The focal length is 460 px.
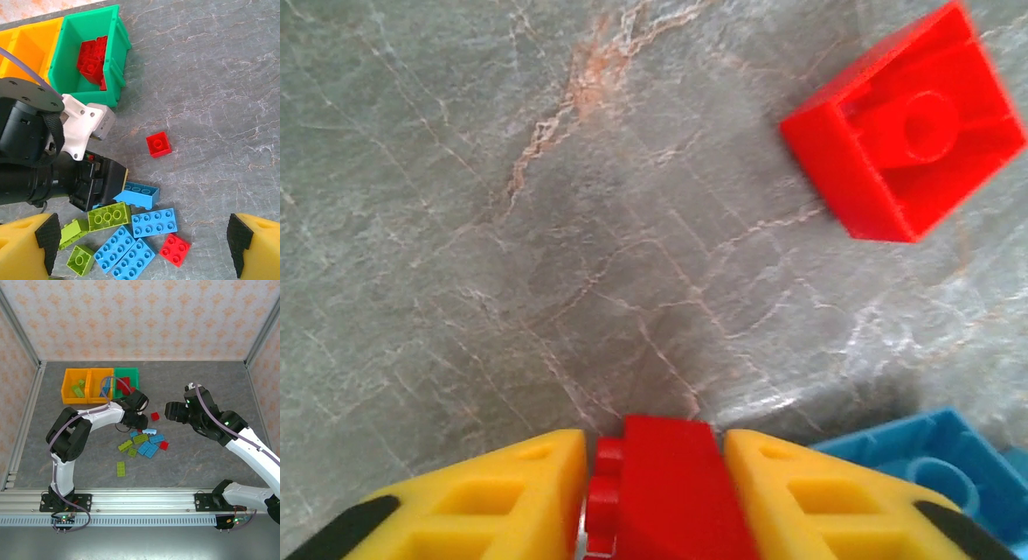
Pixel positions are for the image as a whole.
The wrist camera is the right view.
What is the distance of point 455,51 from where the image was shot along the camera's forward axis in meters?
0.087

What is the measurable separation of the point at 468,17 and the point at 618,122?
34 mm

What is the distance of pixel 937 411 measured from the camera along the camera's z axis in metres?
0.110

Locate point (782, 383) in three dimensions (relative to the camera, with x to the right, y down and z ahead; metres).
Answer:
(0.032, 0.025, 0.111)

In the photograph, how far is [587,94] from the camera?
93 mm

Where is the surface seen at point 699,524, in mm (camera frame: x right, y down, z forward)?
(8, 38, 72)

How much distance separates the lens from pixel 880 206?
0.087m

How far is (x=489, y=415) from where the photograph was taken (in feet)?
0.321

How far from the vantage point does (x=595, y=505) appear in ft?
0.262

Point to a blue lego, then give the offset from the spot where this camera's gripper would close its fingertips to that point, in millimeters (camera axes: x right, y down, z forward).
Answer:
[935, 467], offset (62, 6, 6)

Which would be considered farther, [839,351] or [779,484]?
[839,351]

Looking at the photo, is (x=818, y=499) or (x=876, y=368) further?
(x=876, y=368)

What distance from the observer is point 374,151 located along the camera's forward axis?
0.087m

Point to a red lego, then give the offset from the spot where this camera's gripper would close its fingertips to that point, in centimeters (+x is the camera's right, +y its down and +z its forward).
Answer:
(663,507), offset (0.1, 0.3, -1.8)

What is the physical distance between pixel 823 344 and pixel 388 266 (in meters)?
0.098

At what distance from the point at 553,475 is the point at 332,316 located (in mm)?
55

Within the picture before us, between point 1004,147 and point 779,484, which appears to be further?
point 1004,147

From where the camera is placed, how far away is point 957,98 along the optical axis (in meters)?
0.087

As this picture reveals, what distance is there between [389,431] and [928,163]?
122mm
